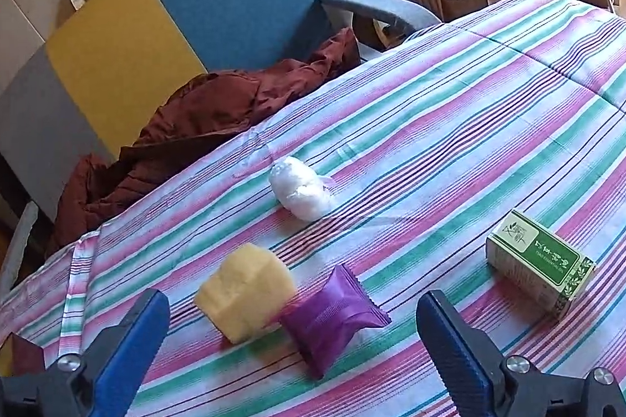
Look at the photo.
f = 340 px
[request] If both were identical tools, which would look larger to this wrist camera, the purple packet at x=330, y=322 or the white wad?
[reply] The purple packet.
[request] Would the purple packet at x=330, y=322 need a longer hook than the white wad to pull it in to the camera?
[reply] No.
